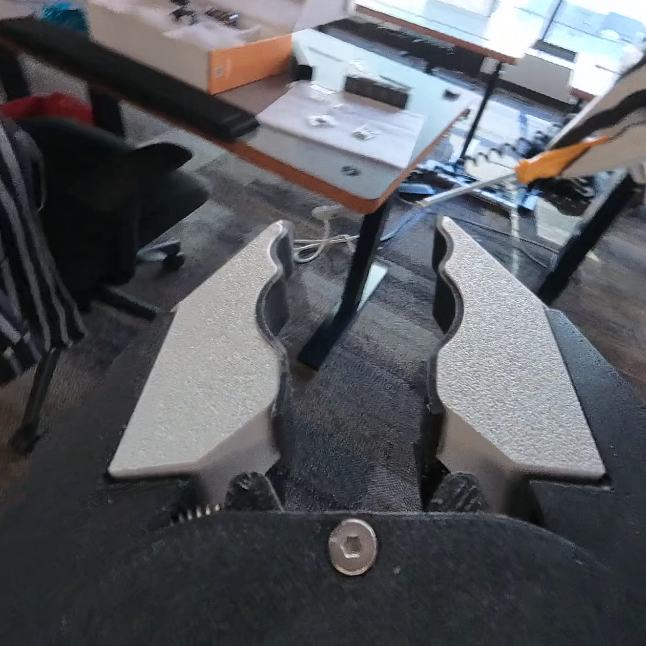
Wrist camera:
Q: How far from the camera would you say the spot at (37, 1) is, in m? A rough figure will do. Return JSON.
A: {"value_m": 0.97}
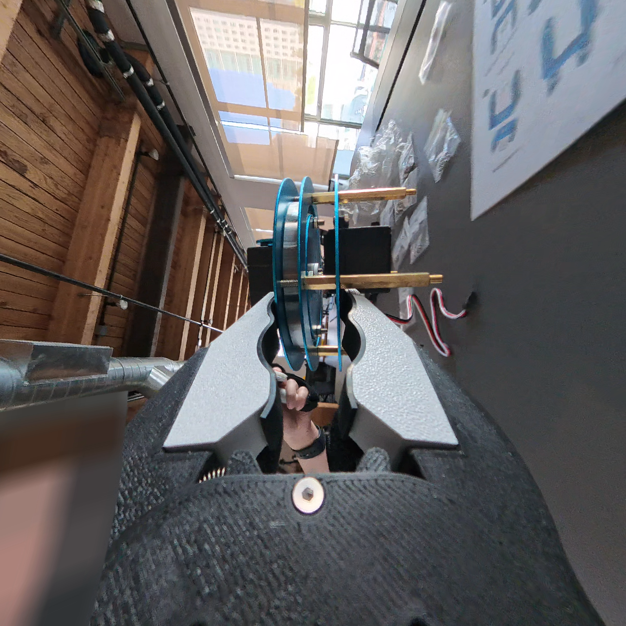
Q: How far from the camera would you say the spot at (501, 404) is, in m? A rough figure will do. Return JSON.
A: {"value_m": 0.15}
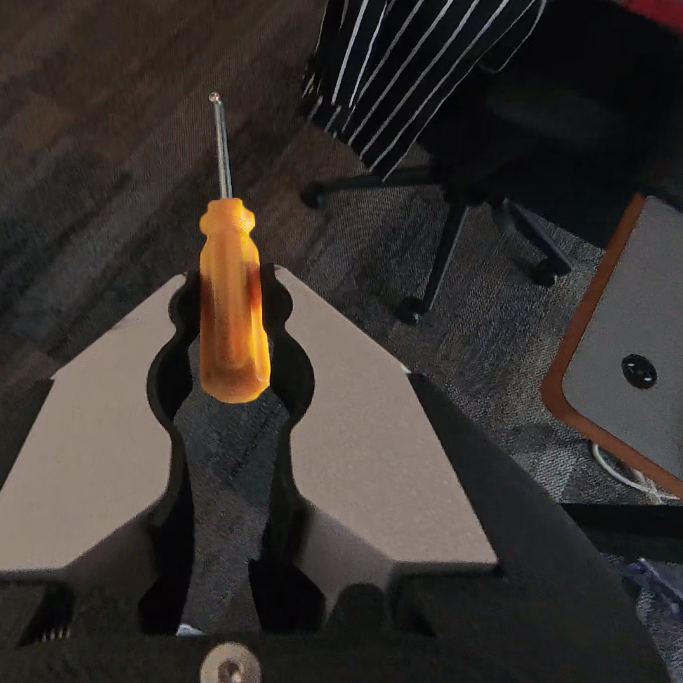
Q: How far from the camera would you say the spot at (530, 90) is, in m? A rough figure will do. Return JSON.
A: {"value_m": 0.79}
